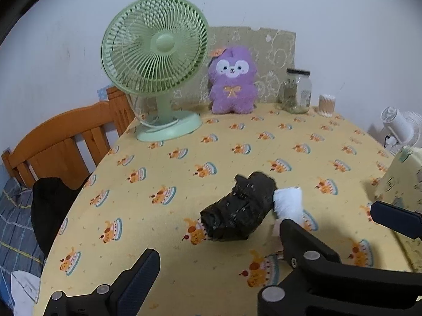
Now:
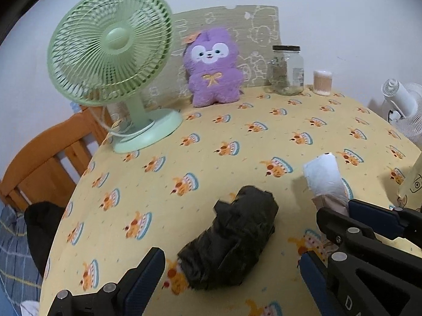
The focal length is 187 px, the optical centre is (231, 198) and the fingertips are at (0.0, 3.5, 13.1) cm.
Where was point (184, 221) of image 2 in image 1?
[204, 195]
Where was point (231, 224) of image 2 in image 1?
[246, 190]
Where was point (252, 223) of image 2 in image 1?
[260, 194]
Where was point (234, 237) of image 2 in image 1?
[247, 199]
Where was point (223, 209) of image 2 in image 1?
[241, 180]
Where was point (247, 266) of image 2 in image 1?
[254, 224]
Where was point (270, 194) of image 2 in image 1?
[272, 180]
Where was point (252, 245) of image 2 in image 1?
[259, 210]
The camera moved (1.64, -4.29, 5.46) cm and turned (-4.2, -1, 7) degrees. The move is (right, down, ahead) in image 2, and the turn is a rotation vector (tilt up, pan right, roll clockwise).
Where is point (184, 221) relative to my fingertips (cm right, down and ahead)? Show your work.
Match in image 1: (204, 195)
Lens distortion: small
With the camera's turn undone = (204, 195) rotated by (4.2, 1, -7) degrees = (206, 184)
Disparity in y = 184 - 221 = -37 px
Pixels from centre = 184 - 198 = -14 px
Depth = (focal length * move down - pixels from centre * move ahead) / disparity = (187 * (-4.29) - (-14) * 5.46) / (-37) = (-802.23 - (-76.44)) / (-37) = -725.79 / (-37) = 19.6 cm
Right of the camera = (x - centre x) * depth / focal length = (184 - 231) * 19.6 / 187 = -4.9 cm
Down from the camera = (y - centre y) * depth / focal length = (221 - 198) * 19.6 / 187 = 2.4 cm
From the fingertips = (right, down, depth) - fingertips = (-4.9, 2.4, 19.6) - (0.0, 3.5, 13.1) = (-4.9, -1.1, 6.5) cm
Would the fingertips close on that exact spot? no
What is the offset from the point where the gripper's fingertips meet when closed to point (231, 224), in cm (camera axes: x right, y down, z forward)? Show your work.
Match in image 1: (246, 190)
Lens distortion: small
With the camera's turn undone = (246, 190) rotated by (4.2, 1, -7) degrees = (247, 174)
Disparity in y = 174 - 224 = -50 px
Pixels from centre = 174 - 198 = -24 px
Depth = (focal length * move down - pixels from centre * move ahead) / disparity = (187 * (-4.29) - (-24) * 5.46) / (-50) = (-802.23 - (-131.04)) / (-50) = -671.19 / (-50) = 13.4 cm
Right of the camera = (x - centre x) * depth / focal length = (231 - 231) * 13.4 / 187 = 0.0 cm
Down from the camera = (y - centre y) * depth / focal length = (224 - 198) * 13.4 / 187 = 1.9 cm
From the fingertips = (right, down, depth) - fingertips = (0.0, 1.9, 13.4) - (0.0, 3.5, 13.1) = (0.0, -1.6, 0.3) cm
Would the fingertips close on that exact spot? maybe
